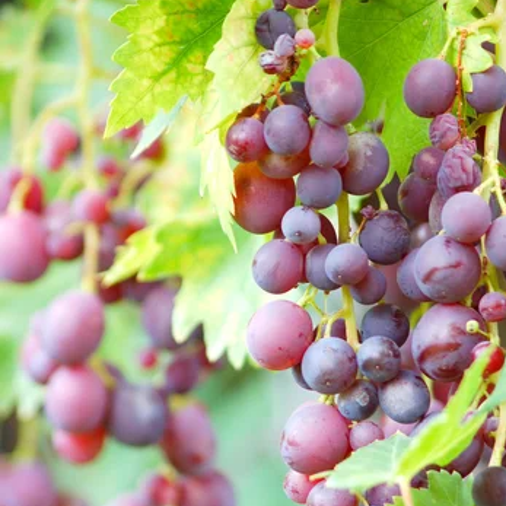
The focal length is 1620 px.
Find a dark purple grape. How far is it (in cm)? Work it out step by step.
Location: (365, 164)
Edges: (359, 194), (371, 133)
Size in pixels = √((371 − 359)² + (194 − 133)²) = 62 px
Physical size ≈ 1.8 cm
Depth = focal length × physical size / size in pixels = 1620 × 1.8 / 62 = 47.0 cm
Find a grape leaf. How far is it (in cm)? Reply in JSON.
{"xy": [169, 26], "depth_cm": 48.6}
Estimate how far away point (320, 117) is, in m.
0.448
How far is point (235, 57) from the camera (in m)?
0.461
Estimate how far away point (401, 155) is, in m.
0.494
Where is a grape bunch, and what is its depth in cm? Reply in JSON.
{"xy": [378, 347], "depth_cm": 44.5}
